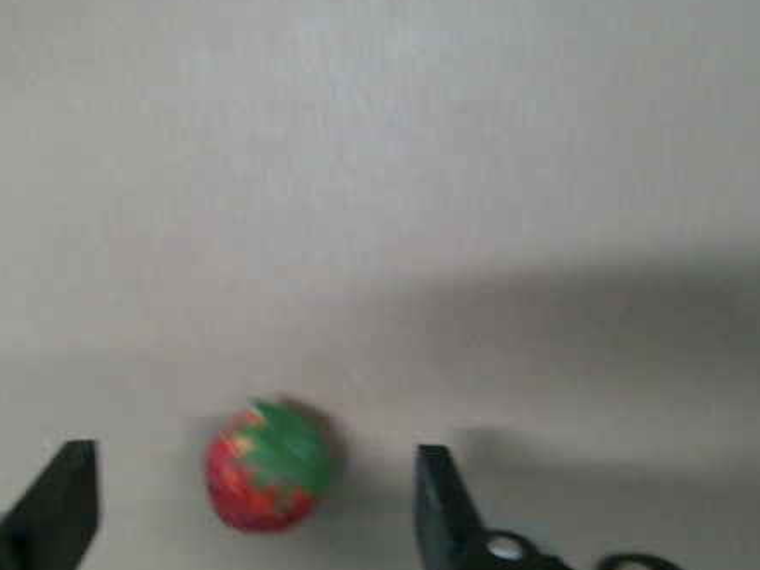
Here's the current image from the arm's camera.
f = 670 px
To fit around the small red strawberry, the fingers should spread 35 mm.
